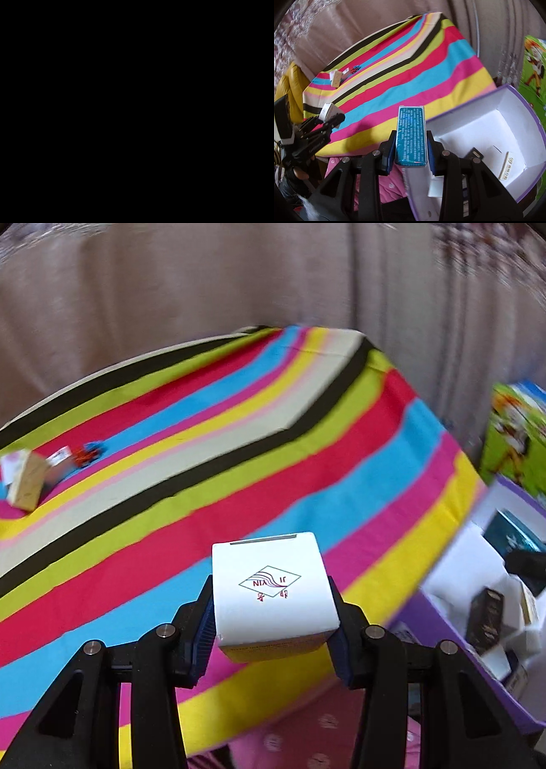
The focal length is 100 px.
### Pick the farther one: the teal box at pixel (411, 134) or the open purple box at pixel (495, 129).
Ranking the teal box at pixel (411, 134) and the open purple box at pixel (495, 129) by depth, the farther comes out as the open purple box.

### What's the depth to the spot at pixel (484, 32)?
The estimated depth of the spot at pixel (484, 32) from the camera is 42.2 cm.

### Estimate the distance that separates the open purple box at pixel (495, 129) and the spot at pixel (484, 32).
Between the open purple box at pixel (495, 129) and the spot at pixel (484, 32), the distance is 63.0 cm.

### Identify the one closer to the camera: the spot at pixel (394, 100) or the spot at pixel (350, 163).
In the comparison between the spot at pixel (394, 100) and the spot at pixel (350, 163), the closer to the camera is the spot at pixel (350, 163).

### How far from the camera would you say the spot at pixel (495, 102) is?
The distance from the camera to the spot at pixel (495, 102) is 21.8 cm.

